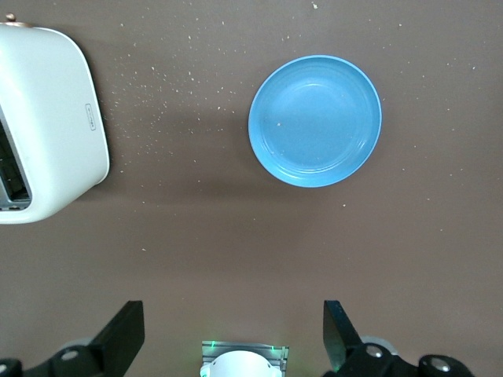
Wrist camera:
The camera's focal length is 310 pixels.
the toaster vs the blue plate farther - the blue plate
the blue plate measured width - 19.8 centimetres
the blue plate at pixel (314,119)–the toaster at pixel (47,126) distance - 35.4 centimetres
